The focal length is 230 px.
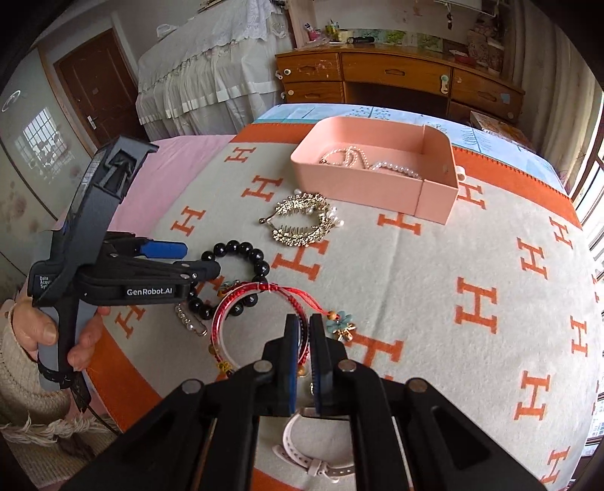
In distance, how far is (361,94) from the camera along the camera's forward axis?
35.32 inches

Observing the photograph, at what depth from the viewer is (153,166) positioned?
0.710m

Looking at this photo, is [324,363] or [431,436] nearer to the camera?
[431,436]

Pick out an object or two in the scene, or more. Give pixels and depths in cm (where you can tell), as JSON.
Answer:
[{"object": "white watch", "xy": [313, 453], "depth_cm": 12.3}, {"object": "red bracelet", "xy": [241, 291]}, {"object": "pink box", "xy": [377, 189], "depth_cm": 20.9}, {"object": "wooden desk", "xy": [396, 75], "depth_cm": 68.6}]

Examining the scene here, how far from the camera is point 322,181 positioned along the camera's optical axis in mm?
231

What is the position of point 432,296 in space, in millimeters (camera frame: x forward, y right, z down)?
(170, 109, 30)

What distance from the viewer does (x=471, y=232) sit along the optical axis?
0.634ft

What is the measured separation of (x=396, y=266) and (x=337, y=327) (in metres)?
0.077

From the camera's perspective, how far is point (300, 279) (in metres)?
0.202

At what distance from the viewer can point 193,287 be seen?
213mm

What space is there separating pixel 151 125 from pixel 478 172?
91.00 inches

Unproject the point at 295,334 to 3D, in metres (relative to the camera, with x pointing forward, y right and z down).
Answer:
(0.099, -0.003, 0.033)

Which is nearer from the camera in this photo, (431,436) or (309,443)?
(431,436)

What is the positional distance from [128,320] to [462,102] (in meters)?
1.213

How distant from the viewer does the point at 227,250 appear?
0.228m

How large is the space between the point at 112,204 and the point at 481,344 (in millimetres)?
280

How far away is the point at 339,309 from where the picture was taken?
18.1 cm

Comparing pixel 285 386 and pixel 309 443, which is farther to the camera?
pixel 309 443
